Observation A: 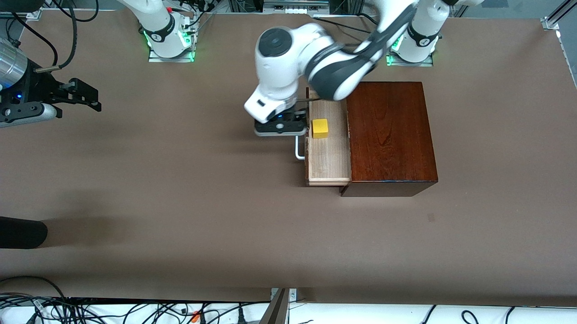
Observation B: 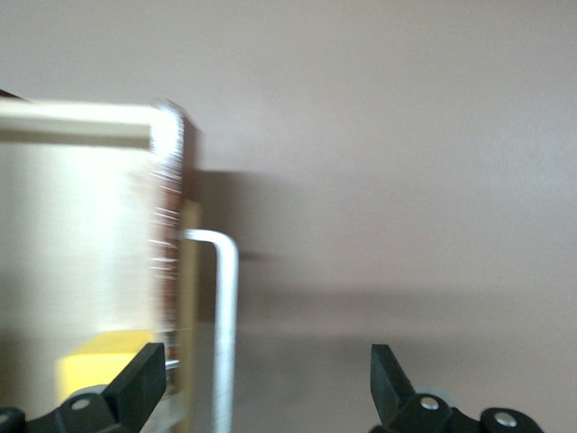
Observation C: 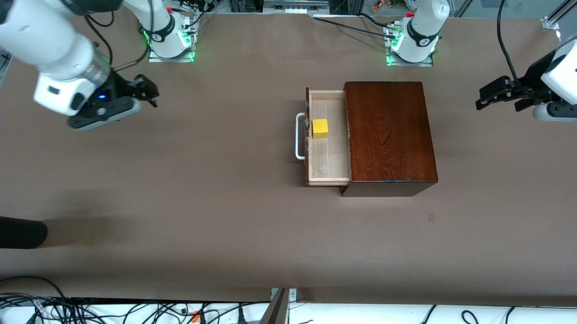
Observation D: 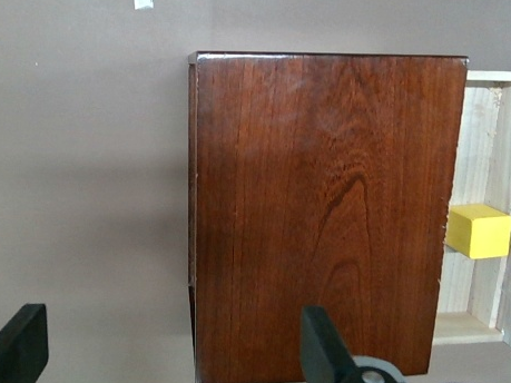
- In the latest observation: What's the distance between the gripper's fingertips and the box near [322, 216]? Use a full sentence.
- The box near [322, 216] lies roughly 288 millimeters from the fingertips.
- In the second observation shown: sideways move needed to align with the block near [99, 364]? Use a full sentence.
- Measured left/right from the fingertips, the block near [99, 364] sits 118 millimeters left.
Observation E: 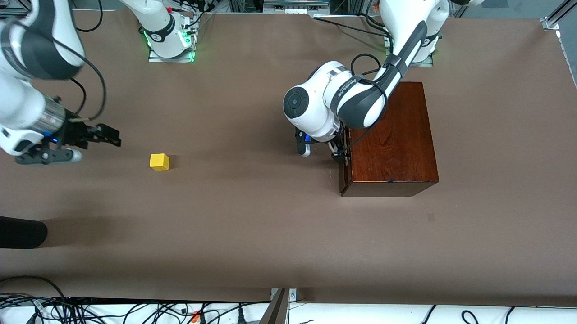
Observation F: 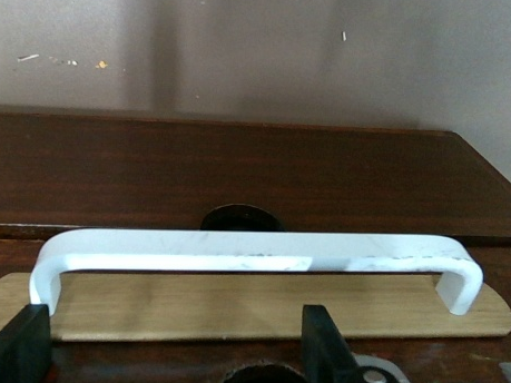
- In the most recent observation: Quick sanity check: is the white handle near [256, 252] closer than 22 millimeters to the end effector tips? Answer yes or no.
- No
